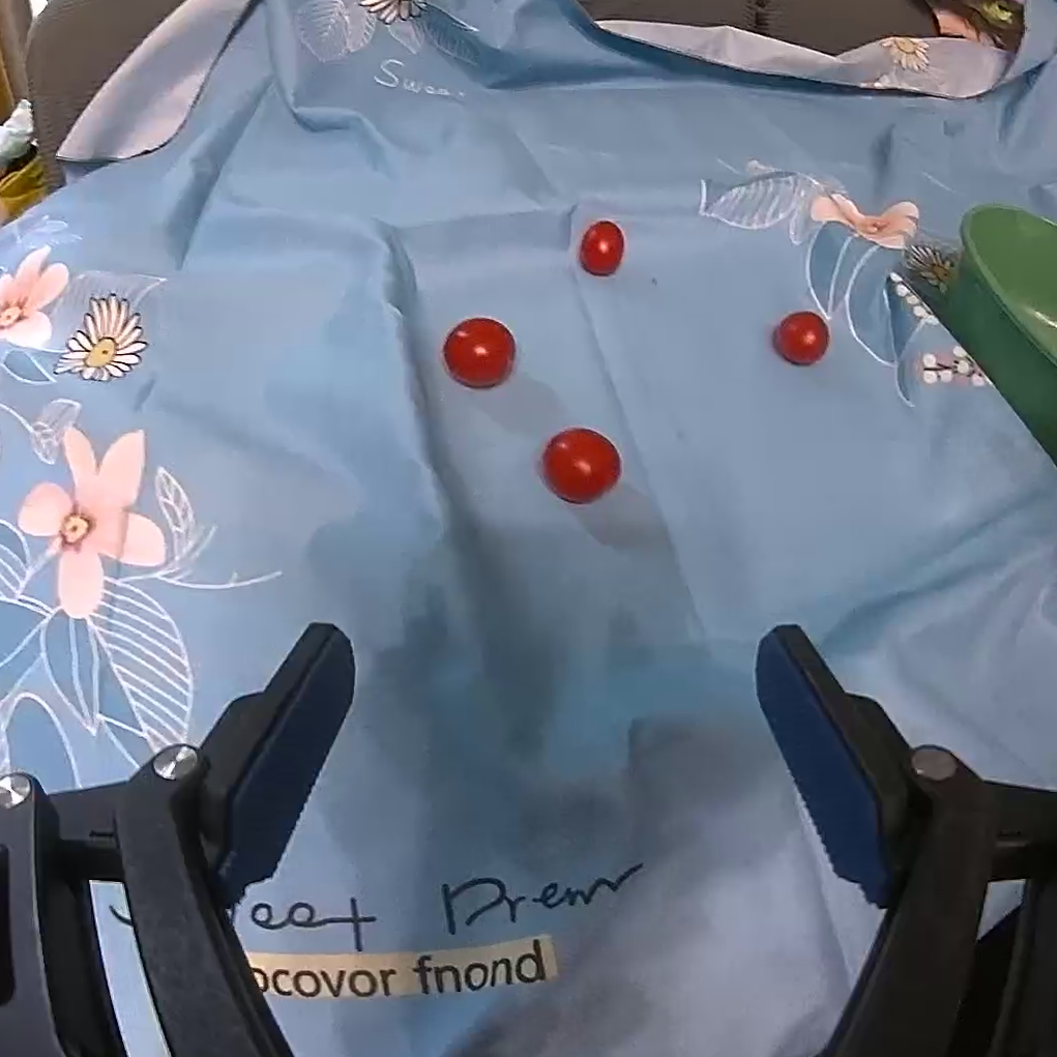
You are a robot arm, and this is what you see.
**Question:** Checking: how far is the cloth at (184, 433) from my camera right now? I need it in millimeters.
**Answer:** 242 mm.

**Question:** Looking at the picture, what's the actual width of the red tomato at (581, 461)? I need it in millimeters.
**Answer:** Approximately 29 mm.

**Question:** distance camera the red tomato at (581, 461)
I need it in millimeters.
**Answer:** The red tomato at (581, 461) sits about 241 mm away.

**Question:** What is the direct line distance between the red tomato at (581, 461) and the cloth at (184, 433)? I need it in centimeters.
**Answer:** Somewhere around 17.3 cm.

